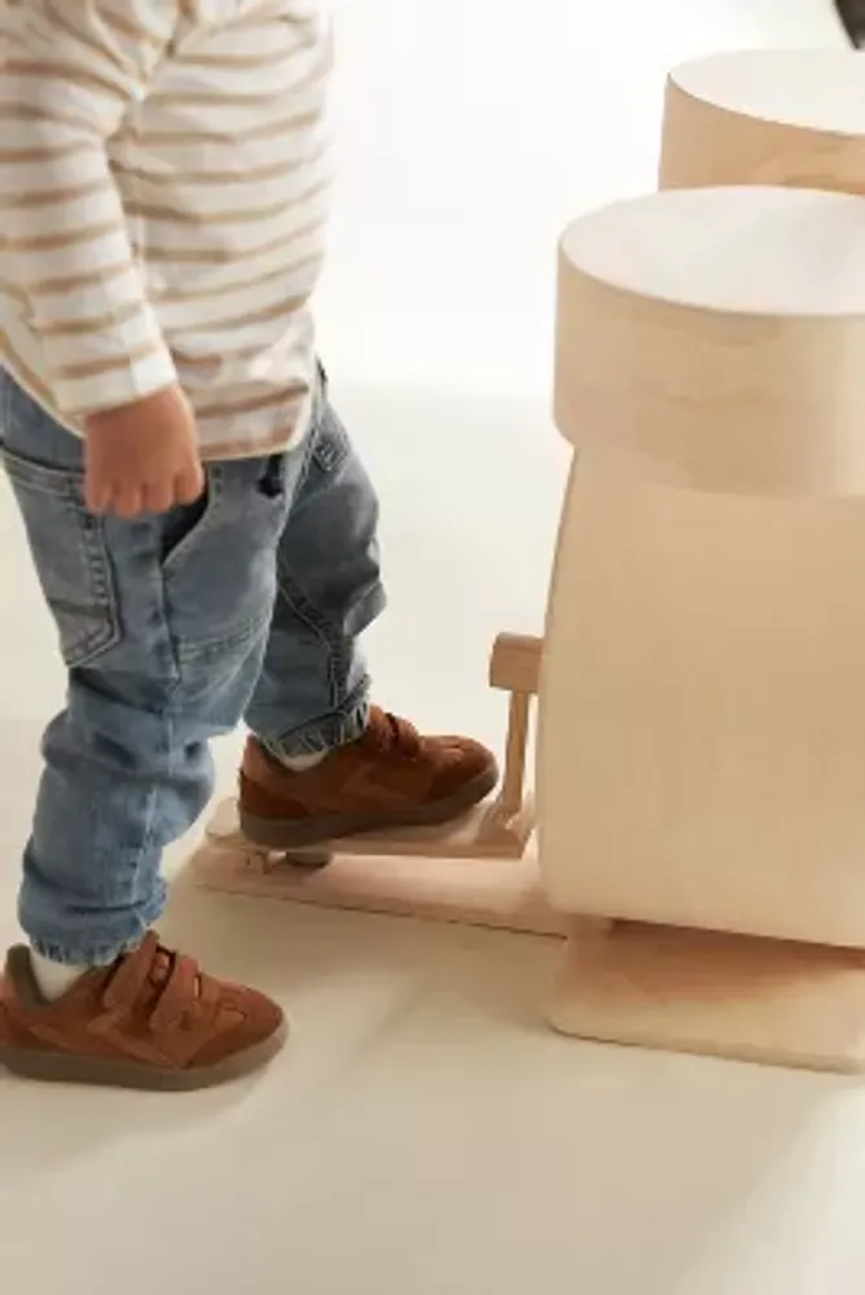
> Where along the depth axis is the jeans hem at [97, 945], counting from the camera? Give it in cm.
182
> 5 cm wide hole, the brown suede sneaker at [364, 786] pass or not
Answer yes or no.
No
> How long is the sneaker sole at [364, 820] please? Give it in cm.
15
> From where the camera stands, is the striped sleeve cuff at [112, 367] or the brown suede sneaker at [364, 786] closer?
striped sleeve cuff
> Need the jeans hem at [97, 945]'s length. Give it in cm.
7
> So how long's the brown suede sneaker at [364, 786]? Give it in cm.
16
